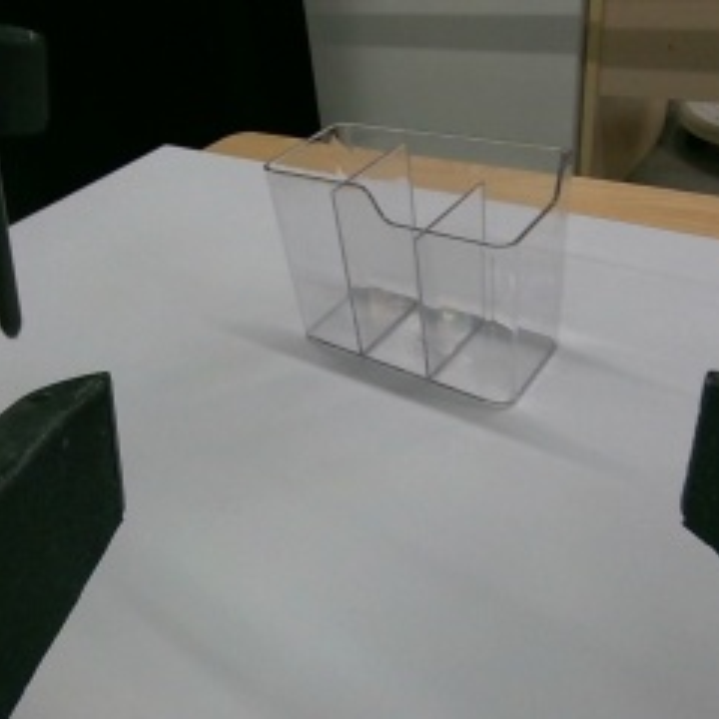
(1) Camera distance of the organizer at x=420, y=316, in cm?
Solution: Looks like 29.5 centimeters.
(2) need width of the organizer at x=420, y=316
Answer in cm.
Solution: It measures about 13.3 centimeters.
